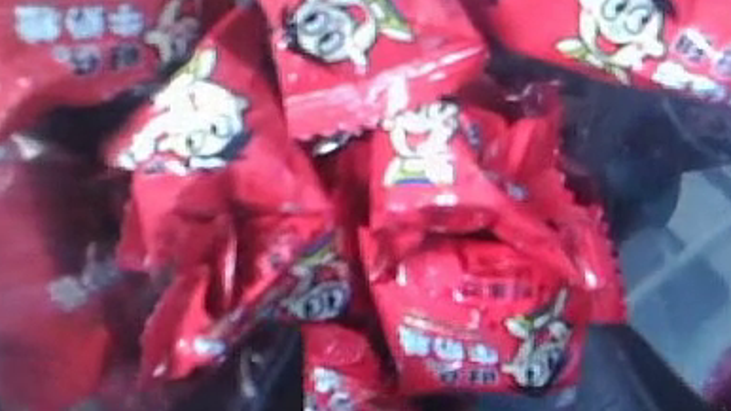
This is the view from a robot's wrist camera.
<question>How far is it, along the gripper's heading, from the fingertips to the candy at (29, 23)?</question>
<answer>0.7 cm or so.</answer>
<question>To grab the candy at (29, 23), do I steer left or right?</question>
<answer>Left, as far as I can tell.</answer>
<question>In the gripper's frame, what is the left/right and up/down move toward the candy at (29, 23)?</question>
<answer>It's 4.8 cm to the left and 4.6 cm up.</answer>
